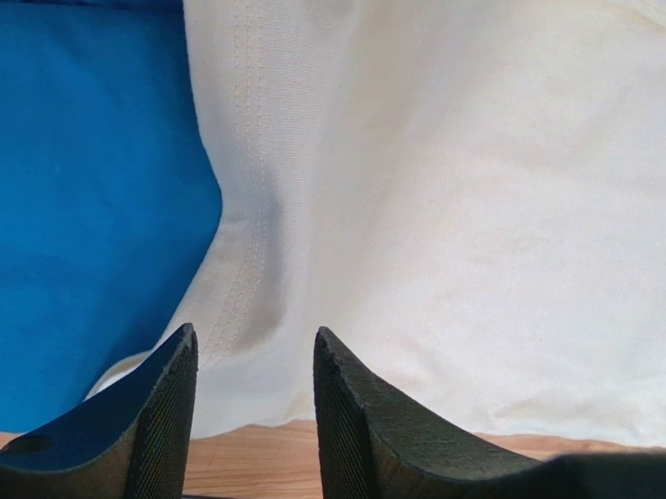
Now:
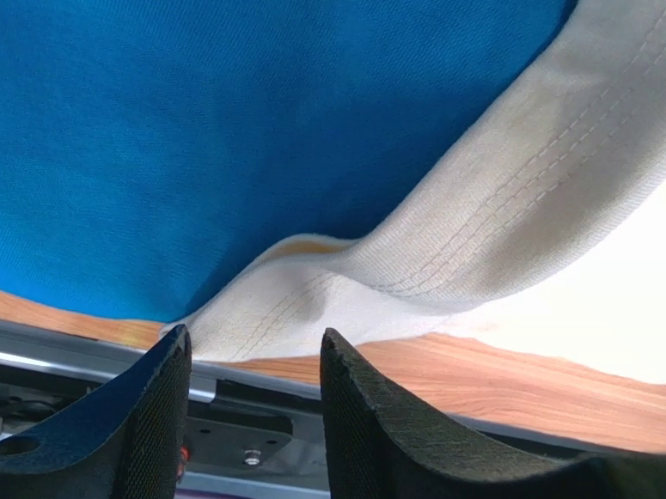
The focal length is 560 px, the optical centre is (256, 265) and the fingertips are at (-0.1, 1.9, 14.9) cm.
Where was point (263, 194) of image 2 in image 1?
[102, 323]
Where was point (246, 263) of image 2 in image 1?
[104, 372]
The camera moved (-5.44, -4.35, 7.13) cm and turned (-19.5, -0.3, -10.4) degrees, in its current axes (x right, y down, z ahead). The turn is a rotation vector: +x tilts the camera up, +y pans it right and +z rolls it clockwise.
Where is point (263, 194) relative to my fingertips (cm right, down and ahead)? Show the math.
Same point in image 1: (102, 323)
Lens distortion: small
With the camera's turn undone = (102, 323) rotated by (19.5, 0.3, 10.4) degrees = (110, 101)
Disparity in x = 110 - 263 = -153 px
Pixels from centre = 110 - 256 = -146 px
Depth = (focal length * move right - pixels from centre * move ahead) / disparity = (560 * (-5.44) - (-146) * 7.13) / (-153) = (-3046.4 - (-1040.98)) / (-153) = -2005.42 / (-153) = 13.1 cm
Right of the camera = (x - centre x) * depth / focal length = (263 - 256) * 13.1 / 560 = 0.2 cm
Down from the camera = (y - centre y) * depth / focal length = (194 - 265) * 13.1 / 560 = -1.7 cm
Offset = (right, down, depth) - fingertips = (0.2, -1.7, 13.1) - (-0.1, 1.9, 14.9) = (0.3, -3.6, -1.8) cm
Between the fingers? no
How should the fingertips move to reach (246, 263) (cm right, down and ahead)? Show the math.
Same point in image 1: (104, 372)
Lens distortion: small
With the camera's turn undone = (104, 372) rotated by (19.5, 0.3, 10.4) degrees = (107, 151)
Disparity in x = 107 - 246 = -139 px
Pixels from centre = 107 - 256 = -149 px
Depth = (focal length * move right - pixels from centre * move ahead) / disparity = (560 * (-5.44) - (-149) * 7.13) / (-139) = (-3046.4 - (-1062.37)) / (-139) = -1984.03 / (-139) = 14.3 cm
Right of the camera = (x - centre x) * depth / focal length = (246 - 256) * 14.3 / 560 = -0.3 cm
Down from the camera = (y - centre y) * depth / focal length = (263 - 265) * 14.3 / 560 = -0.1 cm
Offset = (right, down, depth) - fingertips = (-0.3, -0.1, 14.3) - (-0.1, 1.9, 14.9) = (-0.2, -2.0, -0.6) cm
Between the fingers? maybe
